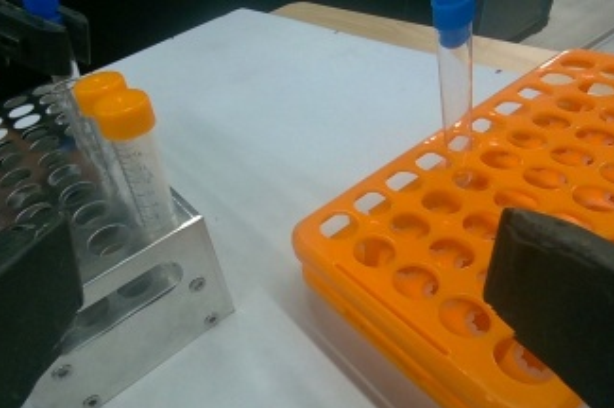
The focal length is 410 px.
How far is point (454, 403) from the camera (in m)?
0.15
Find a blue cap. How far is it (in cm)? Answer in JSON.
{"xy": [458, 19], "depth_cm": 16.8}
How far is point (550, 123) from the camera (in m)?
0.23
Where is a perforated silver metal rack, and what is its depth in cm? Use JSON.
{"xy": [17, 172], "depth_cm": 23.7}
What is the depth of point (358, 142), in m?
0.32
